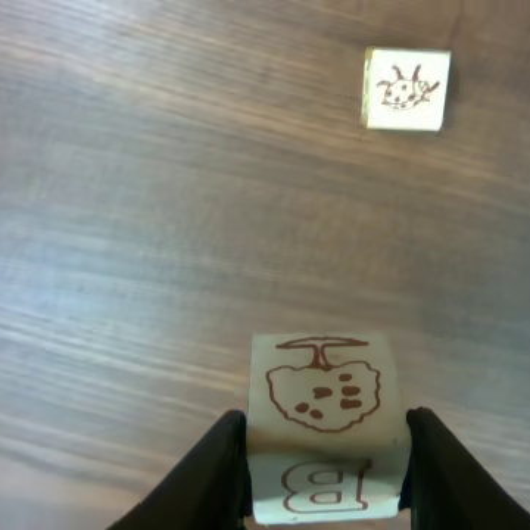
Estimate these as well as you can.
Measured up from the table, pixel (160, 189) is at 0 mm.
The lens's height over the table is 229 mm.
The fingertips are 155 mm off the table.
